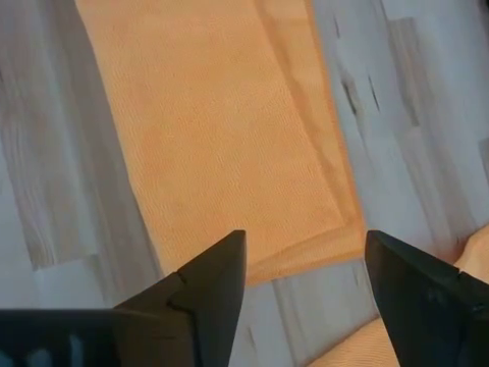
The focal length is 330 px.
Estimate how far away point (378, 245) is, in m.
0.094
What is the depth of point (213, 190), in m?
0.244
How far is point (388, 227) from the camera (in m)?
0.261
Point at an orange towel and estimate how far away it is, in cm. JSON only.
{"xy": [214, 72], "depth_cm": 24.8}
